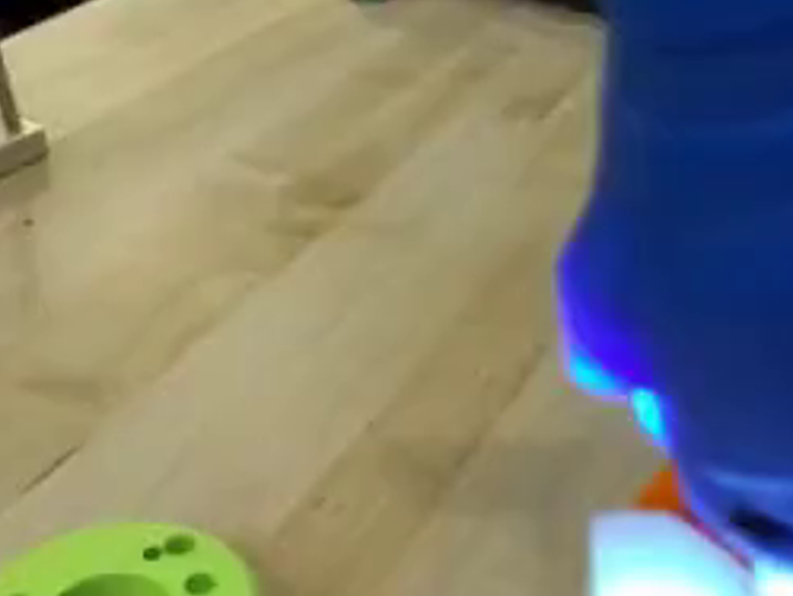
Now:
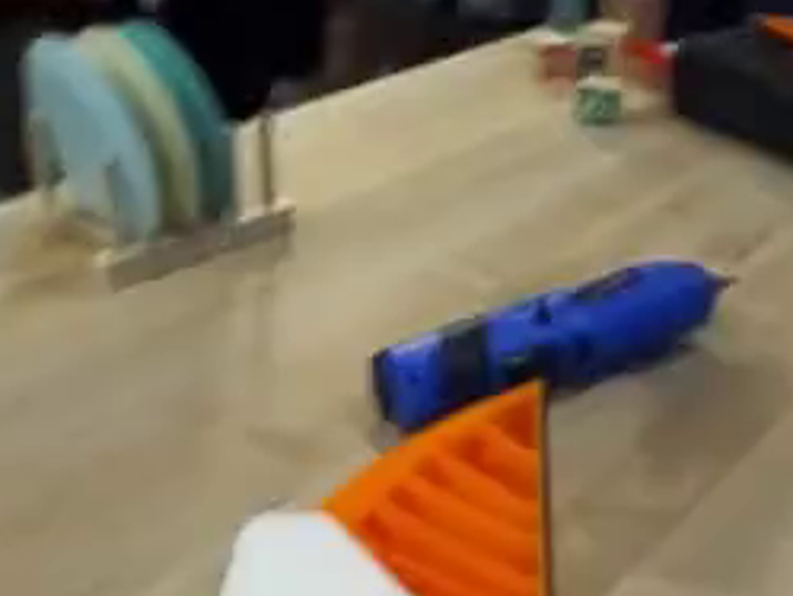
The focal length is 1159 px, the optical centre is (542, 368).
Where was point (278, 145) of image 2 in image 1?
[14, 65]
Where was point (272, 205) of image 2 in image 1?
[17, 133]
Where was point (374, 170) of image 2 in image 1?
[132, 80]
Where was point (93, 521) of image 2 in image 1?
out of view
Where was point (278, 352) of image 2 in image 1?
[48, 290]
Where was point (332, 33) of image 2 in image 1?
out of view
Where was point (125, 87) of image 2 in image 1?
out of view
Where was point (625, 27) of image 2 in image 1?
out of view
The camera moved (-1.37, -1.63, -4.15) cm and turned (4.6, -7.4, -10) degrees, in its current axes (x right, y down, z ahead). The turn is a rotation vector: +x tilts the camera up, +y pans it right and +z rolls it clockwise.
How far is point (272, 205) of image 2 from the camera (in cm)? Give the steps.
In image 1: (17, 133)
Lens distortion: small
Corrected for the turn = (17, 133) rotated by (-4.6, 7.4, 10) degrees = (231, 167)
Shift in x = 231 - 272 = -41 px
Pixels from centre = 231 - 542 = -311 px
Depth = (focal length × move right - pixels from centre × move ahead) / shift = (1159 × (-1.37) - (-311) × (-4.15)) / (-41) = (-1587.83 - 1290.65) / (-41) = -2878.48 / (-41) = 70.2 cm
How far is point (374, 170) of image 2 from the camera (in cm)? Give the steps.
In image 1: (132, 80)
Lens distortion: small
Corrected for the turn = (132, 80) rotated by (-4.6, 7.4, 10) degrees = (344, 134)
Shift in y = 134 - 170 = -36 px
Pixels from centre = 134 - 368 = -234 px
Depth = (focal length × move down - pixels from centre × move ahead) / shift = (1159 × (-1.63) - (-234) × (-4.15)) / (-36) = (-1889.17 - 971.1) / (-36) = -2860.27 / (-36) = 79.5 cm
